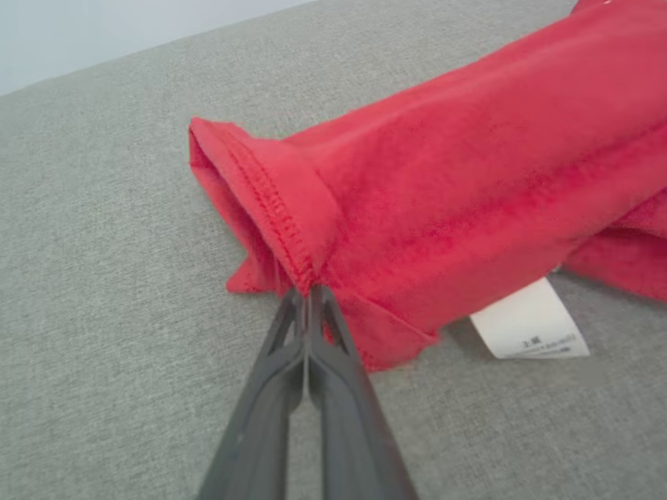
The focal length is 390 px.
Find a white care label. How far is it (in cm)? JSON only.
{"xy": [529, 322], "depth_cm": 12.1}
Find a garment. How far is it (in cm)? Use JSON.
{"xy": [506, 158], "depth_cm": 12.3}
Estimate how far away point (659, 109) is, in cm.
12.3
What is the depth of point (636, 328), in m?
0.130
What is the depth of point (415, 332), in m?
0.124
